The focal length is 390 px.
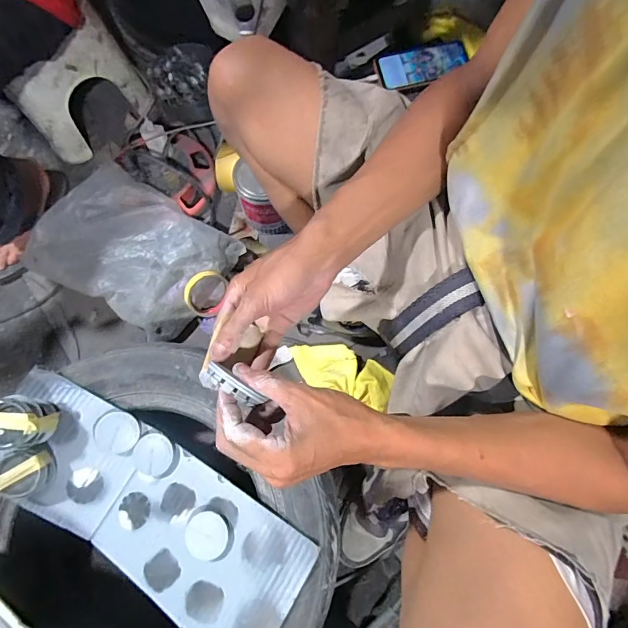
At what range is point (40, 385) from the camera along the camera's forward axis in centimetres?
55.7

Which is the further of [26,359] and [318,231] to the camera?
[26,359]

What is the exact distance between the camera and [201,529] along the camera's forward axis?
0.51 metres

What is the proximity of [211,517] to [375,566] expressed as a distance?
1.059 feet

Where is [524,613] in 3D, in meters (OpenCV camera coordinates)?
(0.161, 0.229, 0.289)

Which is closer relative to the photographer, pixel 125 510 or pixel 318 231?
pixel 318 231

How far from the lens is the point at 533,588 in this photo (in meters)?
0.30

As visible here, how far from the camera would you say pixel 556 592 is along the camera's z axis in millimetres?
300

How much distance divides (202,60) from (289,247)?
72.5cm

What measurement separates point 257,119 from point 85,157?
2.064 feet

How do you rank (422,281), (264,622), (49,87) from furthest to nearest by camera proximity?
(49,87) > (264,622) > (422,281)

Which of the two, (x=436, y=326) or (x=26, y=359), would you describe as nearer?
(x=436, y=326)

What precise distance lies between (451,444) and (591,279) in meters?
0.16

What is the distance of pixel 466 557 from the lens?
12.78 inches

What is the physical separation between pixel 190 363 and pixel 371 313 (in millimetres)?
280

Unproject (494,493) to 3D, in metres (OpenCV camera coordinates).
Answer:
(0.165, 0.165, 0.350)

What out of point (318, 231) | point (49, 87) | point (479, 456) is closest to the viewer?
point (479, 456)

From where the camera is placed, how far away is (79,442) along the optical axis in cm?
55.2

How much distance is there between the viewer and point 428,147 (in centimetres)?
37.3

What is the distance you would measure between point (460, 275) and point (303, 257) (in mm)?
152

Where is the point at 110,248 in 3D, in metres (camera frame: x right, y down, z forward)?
(-0.363, -0.115, 0.712)

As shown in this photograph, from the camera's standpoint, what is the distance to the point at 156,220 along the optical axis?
0.71m

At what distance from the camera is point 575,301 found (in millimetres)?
264
